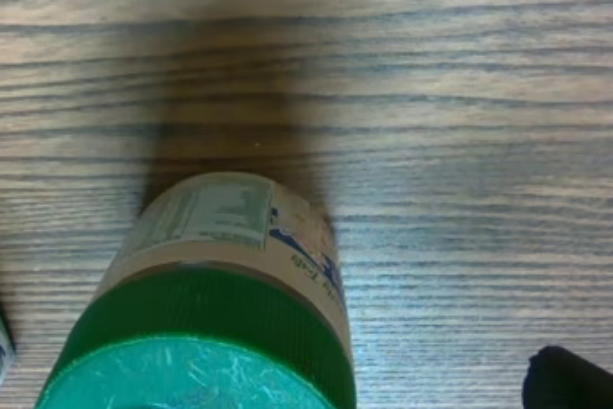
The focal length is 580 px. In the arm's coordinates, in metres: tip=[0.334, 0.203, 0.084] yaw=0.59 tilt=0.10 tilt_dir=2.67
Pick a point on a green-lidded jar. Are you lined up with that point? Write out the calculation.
Green-lidded jar: pixel (199, 397)
Going straight down, the gripper lands at: (248, 354)
Offset right in the picture ≈ -0.009 m
Offset up in the picture ≈ -0.007 m
Picture right, in the arm's axes = (cos(yaw), sin(yaw)) = (cos(0.59), sin(0.59)) = (0.831, 0.556)
Picture up, in the arm's axes = (-sin(yaw), cos(yaw)) = (-0.556, 0.831)
Move = offset right × picture right + offset up × picture up = -0.009 × (0.831, 0.556) + (-0.007) × (-0.556, 0.831) = (-0.004, -0.011) m
Goal = tip + move = (0.334, 0.203) + (-0.004, -0.011) = (0.330, 0.192) m
Distance to move = √((-0.004)² + (-0.011)²) = 0.012 m
Lined up (within 0.02 m)? 0.012 < 0.02, so yes
